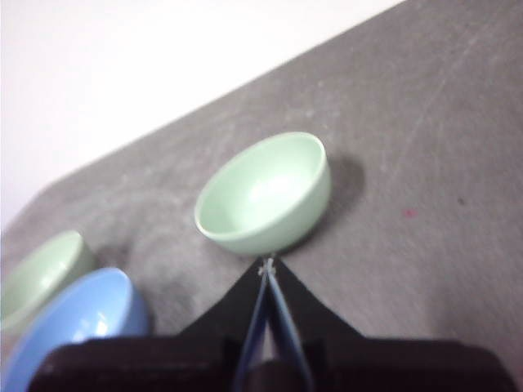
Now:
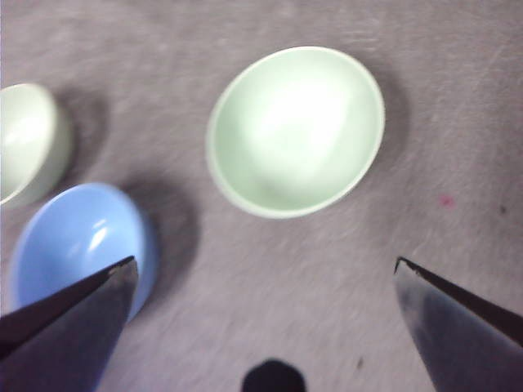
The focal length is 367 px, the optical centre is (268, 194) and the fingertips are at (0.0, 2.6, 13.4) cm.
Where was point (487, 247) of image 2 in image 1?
[457, 231]
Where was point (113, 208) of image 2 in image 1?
[112, 291]
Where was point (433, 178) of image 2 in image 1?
[393, 203]
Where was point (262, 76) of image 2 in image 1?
[241, 172]
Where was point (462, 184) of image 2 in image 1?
[418, 198]
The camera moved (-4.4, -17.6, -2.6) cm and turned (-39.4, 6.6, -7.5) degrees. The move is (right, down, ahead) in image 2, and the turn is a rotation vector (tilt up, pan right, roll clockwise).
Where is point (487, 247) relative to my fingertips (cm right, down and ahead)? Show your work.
Match in image 1: (457, 231)
Lens distortion: small
Without the rotation = (457, 231) rotated by (39.4, -6.6, 7.5) degrees = (442, -16)
Shift in y = -16 - 247 = -263 px
Pixels from centre = -16 - 194 = -210 px
Depth = (focal length * move down - pixels from centre * move ahead) / shift = (367 * (-17.6) - (-210) * (-2.6)) / (-263) = (-6459.2 - 546) / (-263) = -7005.2 / (-263) = 26.6 cm
Right of the camera = (x - centre x) * depth / focal length = (487 - 268) * 26.6 / 367 = 15.9 cm
Down from the camera = (y - centre y) * depth / focal length = (247 - 194) * 26.6 / 367 = 3.8 cm
Offset = (right, down, depth) - fingertips = (15.9, 3.8, 26.6) - (0.0, 2.6, 13.4) = (15.9, 1.2, 13.2) cm
Would closing now pinch that exact spot? no
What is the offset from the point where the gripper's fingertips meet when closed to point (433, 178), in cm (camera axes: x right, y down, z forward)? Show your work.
Match in image 1: (393, 203)
Lens distortion: small
Without the rotation = (393, 203) rotated by (39.4, -6.6, 7.5) degrees = (387, -67)
Shift in y = -67 - 178 = -245 px
Pixels from centre = -67 - 194 = -261 px
Depth = (focal length * move down - pixels from centre * move ahead) / shift = (367 * (-17.6) - (-261) * (-2.6)) / (-245) = (-6459.2 - 678.6) / (-245) = -7137.8 / (-245) = 29.1 cm
Right of the camera = (x - centre x) * depth / focal length = (433 - 268) * 29.1 / 367 = 13.1 cm
Down from the camera = (y - centre y) * depth / focal length = (178 - 194) * 29.1 / 367 = -1.3 cm
Offset = (right, down, depth) - fingertips = (13.1, -1.3, 29.1) - (0.0, 2.6, 13.4) = (13.1, -3.9, 15.7) cm
Would closing now pinch that exact spot? no
